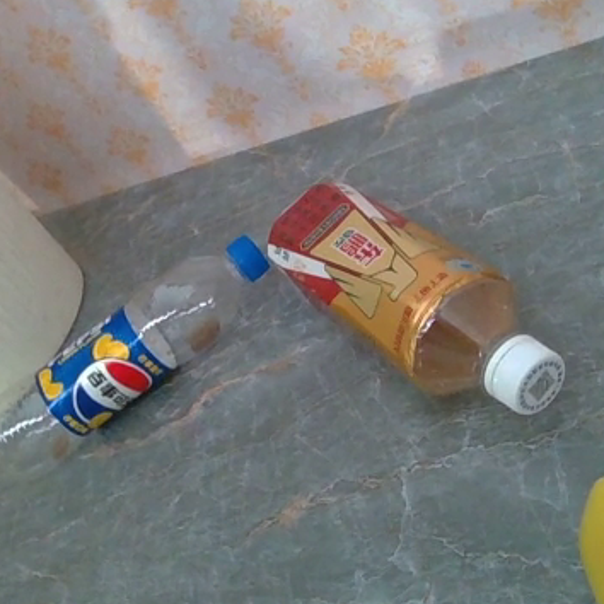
> Annotating this image, I draw a line starting at the orange label at (383,272) and ending at the gripper. Does it head right or left?
left
> With x set to the orange label at (383,272)'s center column, would img[:, x:] contain the Pepsi bottle at (178,314)'s center?
no
> Going by the picture, should the Pepsi bottle at (178,314) be shifted right or left to make it less off-centre?
right
